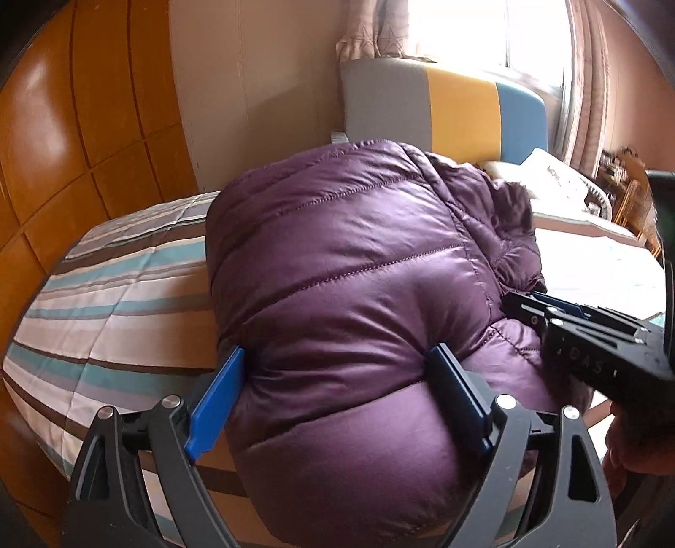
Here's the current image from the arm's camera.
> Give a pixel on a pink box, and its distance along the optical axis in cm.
pink box not visible
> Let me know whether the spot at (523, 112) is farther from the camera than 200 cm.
no
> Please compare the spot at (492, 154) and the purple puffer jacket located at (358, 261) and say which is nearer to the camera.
purple puffer jacket located at (358, 261)
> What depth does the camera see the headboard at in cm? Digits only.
84.6
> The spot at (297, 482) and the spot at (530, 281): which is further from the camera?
spot at (530, 281)
